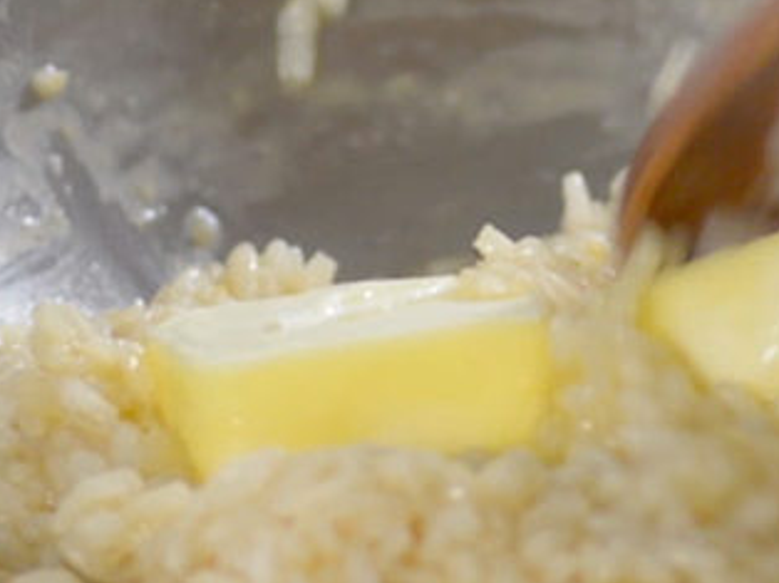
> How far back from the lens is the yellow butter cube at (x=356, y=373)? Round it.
approx. 34 centimetres
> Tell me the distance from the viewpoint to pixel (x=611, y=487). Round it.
approx. 33 centimetres
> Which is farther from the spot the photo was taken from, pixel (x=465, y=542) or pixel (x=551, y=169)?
pixel (x=551, y=169)
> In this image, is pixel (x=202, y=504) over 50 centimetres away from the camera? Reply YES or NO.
NO
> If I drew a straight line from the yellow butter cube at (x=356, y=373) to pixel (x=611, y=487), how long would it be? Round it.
approx. 3 centimetres
